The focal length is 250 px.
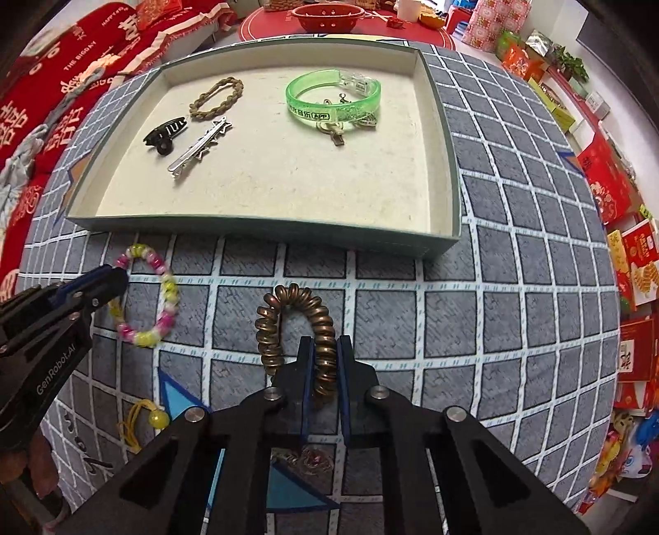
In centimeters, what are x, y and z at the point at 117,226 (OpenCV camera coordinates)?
(-14.3, -3.8, 13.0)

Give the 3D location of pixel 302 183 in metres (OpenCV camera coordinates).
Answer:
(-0.012, -0.060, 0.149)

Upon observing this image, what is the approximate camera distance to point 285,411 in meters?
0.07

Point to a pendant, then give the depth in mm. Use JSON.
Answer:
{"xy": [313, 457], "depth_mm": 113}

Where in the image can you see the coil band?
(295, 325)

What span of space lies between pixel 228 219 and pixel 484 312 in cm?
15.0

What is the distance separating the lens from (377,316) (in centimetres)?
13.1

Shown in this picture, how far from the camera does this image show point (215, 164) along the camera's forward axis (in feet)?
0.51

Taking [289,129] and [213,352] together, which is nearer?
[213,352]

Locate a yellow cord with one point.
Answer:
(142,420)

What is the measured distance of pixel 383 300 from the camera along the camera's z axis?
0.436 feet

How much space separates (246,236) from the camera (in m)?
0.14

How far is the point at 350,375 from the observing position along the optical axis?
85 mm

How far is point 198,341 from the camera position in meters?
0.13

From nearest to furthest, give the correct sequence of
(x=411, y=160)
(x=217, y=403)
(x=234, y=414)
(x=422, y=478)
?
(x=422, y=478)
(x=234, y=414)
(x=217, y=403)
(x=411, y=160)

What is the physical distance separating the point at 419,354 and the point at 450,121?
7.55 inches

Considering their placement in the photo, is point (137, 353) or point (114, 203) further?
point (114, 203)

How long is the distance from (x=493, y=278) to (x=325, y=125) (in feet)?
0.51

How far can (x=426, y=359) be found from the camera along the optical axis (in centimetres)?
12.4

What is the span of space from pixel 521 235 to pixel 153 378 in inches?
10.57
